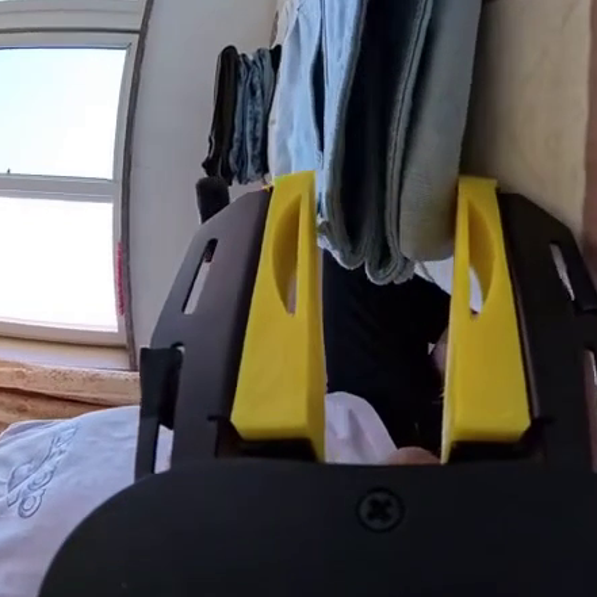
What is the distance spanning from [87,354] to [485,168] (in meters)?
1.846

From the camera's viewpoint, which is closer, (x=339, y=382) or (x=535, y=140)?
(x=535, y=140)

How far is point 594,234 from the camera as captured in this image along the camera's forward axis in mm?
95

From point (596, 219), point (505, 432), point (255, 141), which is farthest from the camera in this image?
point (255, 141)

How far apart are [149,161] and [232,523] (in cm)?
154.5

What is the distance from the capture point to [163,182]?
141.0 centimetres

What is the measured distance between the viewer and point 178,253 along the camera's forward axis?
1516mm

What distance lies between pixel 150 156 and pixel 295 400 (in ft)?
5.010

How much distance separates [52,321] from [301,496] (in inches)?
80.00

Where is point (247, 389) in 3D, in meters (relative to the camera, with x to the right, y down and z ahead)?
(-0.010, 0.017, 0.074)

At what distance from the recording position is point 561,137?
9.9cm

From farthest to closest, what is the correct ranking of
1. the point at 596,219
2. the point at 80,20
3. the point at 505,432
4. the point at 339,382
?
the point at 80,20 → the point at 339,382 → the point at 596,219 → the point at 505,432

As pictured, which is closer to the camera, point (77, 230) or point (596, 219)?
point (596, 219)

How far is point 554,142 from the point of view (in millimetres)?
104

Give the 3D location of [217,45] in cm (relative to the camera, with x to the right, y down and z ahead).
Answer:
(-35.4, -91.9, 122.9)

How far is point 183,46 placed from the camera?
4.027 ft

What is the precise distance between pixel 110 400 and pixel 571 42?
1.710m

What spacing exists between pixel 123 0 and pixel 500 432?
1888 mm

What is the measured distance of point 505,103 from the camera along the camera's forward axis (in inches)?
4.91

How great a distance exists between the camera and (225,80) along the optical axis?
0.907m

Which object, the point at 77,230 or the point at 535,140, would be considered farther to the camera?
the point at 77,230

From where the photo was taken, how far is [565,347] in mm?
65

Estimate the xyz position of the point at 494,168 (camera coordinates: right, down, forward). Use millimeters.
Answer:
(83, -54, 140)
